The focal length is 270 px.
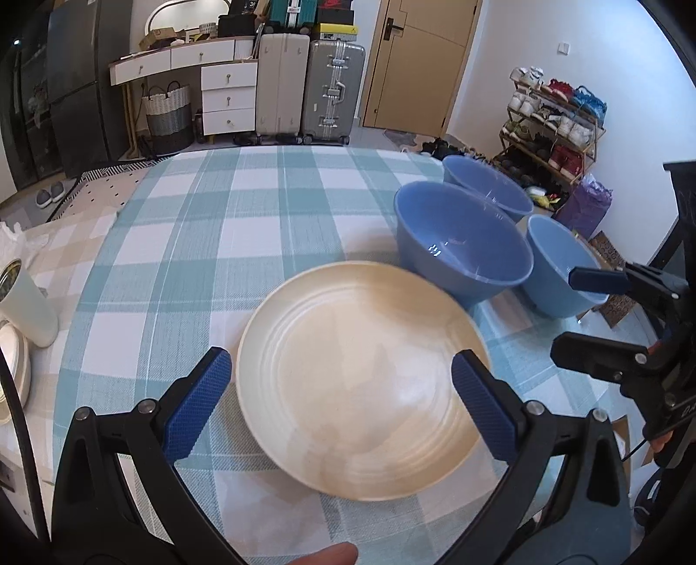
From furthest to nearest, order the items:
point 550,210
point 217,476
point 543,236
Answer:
1. point 550,210
2. point 543,236
3. point 217,476

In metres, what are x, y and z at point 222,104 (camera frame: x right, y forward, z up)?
(-0.799, 1.423, 1.135)

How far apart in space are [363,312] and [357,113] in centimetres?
250.2

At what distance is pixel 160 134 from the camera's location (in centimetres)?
139.5

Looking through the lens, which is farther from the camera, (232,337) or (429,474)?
(232,337)

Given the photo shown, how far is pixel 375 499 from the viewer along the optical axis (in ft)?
0.428

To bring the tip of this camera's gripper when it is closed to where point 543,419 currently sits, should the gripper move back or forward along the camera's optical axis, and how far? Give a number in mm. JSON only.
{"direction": "back", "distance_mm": 79}

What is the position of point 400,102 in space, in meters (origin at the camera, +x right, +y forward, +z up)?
(0.582, 2.183, 1.660)

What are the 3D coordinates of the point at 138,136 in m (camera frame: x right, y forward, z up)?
(-1.652, 1.502, 1.115)

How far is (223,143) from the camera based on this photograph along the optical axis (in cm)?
162.6

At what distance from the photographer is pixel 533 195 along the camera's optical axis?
3.738ft

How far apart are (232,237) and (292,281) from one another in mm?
147

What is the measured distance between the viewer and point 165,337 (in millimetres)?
222

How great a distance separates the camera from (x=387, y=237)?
384 millimetres

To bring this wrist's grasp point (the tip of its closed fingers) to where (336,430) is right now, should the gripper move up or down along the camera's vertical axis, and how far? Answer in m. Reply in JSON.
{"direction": "down", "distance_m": 0.094}

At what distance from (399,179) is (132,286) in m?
0.516

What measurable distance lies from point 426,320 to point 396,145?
2.180 meters

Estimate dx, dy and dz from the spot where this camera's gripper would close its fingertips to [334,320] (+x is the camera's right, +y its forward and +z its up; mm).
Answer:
(-6, 127, -12)

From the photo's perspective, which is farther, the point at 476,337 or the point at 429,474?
the point at 476,337

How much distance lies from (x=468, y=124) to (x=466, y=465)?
2.903 meters

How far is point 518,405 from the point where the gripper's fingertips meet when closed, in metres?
0.089

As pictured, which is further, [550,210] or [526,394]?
[550,210]

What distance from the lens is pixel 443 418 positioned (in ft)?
0.648

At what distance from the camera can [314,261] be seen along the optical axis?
0.329 meters

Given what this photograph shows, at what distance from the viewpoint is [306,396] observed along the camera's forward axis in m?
0.207

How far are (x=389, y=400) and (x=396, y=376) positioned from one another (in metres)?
0.025

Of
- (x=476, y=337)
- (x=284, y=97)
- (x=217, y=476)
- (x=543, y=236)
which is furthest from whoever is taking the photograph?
(x=284, y=97)
